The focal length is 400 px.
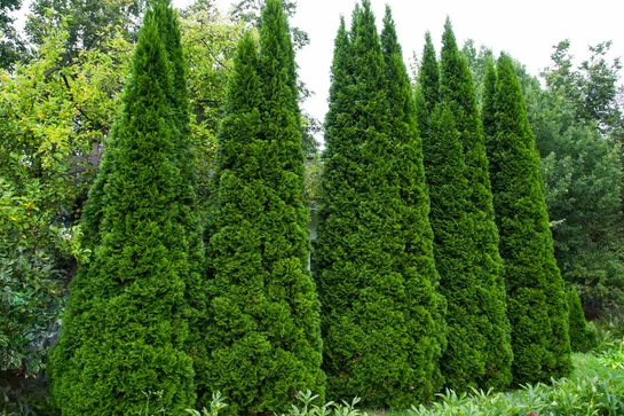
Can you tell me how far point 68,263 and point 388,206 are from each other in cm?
475

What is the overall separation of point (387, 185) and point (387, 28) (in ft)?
8.47

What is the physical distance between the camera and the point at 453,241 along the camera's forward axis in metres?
6.13

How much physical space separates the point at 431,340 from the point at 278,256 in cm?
238

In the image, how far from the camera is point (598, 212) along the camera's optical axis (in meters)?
17.1

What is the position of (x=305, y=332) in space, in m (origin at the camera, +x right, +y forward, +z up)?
(-0.08, 4.73, -1.48)

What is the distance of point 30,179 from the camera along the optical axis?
4478mm

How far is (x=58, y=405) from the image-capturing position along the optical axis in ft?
12.5

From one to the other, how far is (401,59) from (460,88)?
49.7 inches

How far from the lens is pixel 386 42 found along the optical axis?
20.3ft

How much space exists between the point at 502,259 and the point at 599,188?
13178mm

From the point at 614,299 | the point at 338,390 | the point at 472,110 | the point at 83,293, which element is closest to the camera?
the point at 83,293

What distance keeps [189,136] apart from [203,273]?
1.68 m

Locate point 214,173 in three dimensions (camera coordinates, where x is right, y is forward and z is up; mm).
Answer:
(-1240, 5023, 439)

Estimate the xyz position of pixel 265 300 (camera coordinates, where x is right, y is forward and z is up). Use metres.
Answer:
(-0.55, 4.60, -1.07)

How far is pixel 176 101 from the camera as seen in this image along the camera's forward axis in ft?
15.7

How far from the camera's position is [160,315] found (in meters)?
4.06

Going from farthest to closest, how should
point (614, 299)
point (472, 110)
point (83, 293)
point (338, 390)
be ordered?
point (614, 299)
point (472, 110)
point (338, 390)
point (83, 293)

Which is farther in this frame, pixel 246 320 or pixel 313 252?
pixel 313 252

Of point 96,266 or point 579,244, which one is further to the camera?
point 579,244

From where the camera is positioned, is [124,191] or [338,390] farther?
[338,390]

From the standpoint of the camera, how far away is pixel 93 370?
3782 mm

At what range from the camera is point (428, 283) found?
5.47 meters
